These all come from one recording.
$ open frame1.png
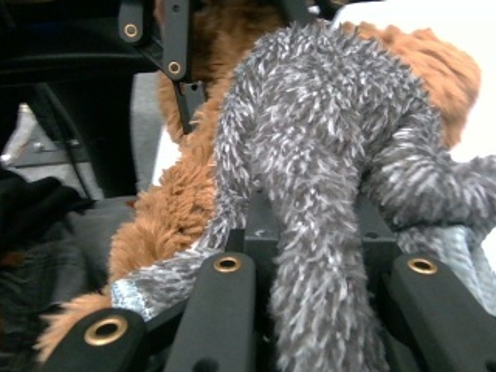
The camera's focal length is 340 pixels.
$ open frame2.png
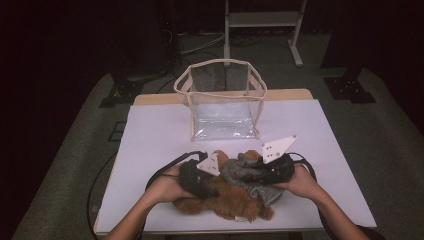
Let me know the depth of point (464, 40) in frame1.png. 37.0 cm
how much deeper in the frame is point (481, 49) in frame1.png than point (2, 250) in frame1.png 9.4 cm
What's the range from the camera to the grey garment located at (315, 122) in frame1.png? 8.9 cm
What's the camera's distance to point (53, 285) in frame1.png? 27.6 cm
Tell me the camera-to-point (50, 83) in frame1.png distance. 37.7 cm
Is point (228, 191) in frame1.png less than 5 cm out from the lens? nope
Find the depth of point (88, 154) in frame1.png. 46.4 cm
